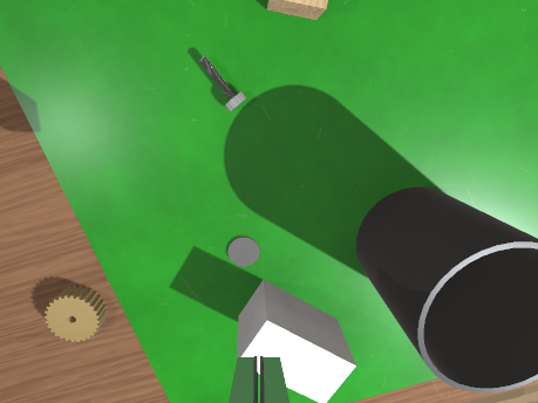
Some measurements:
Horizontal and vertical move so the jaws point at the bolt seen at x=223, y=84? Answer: left by 2.2 cm, then up by 11.7 cm
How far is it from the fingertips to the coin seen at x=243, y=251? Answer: about 14.3 cm
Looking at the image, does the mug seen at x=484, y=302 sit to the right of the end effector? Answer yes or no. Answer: yes
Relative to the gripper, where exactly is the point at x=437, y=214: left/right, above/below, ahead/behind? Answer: right by 10.8 cm, then up by 4.1 cm, then forward by 8.6 cm
